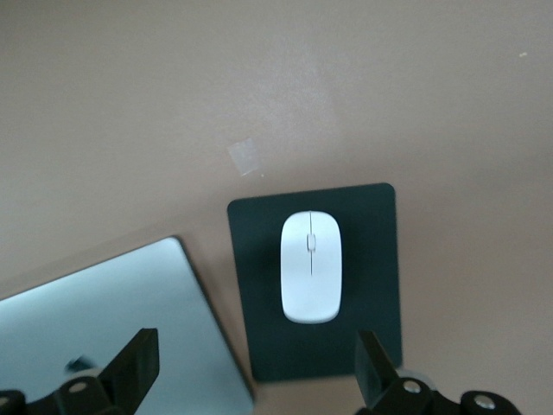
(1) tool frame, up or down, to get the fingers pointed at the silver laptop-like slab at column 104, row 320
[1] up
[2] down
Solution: [2]
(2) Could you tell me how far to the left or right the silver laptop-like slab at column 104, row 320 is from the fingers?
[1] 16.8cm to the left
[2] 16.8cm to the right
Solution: [1]
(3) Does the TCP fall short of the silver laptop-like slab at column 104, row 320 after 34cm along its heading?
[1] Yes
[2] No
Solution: [2]
